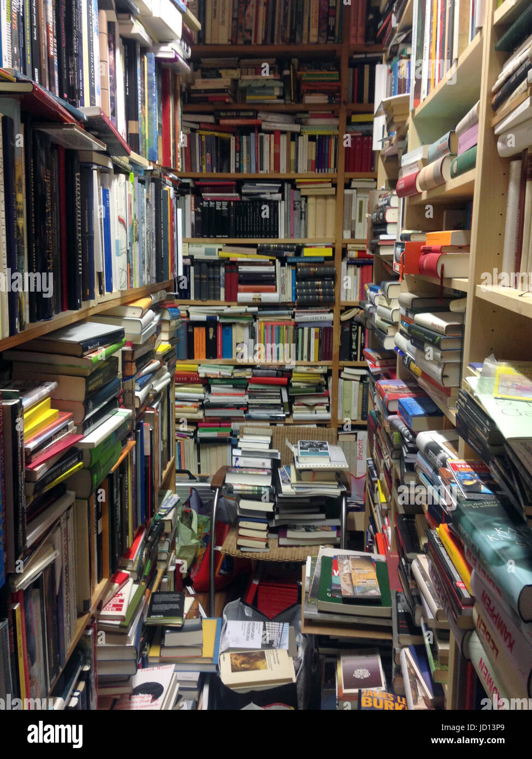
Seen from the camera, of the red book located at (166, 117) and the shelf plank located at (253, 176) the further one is the shelf plank.
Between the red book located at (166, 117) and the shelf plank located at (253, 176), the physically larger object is the shelf plank.
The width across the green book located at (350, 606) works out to 0.21 metres.
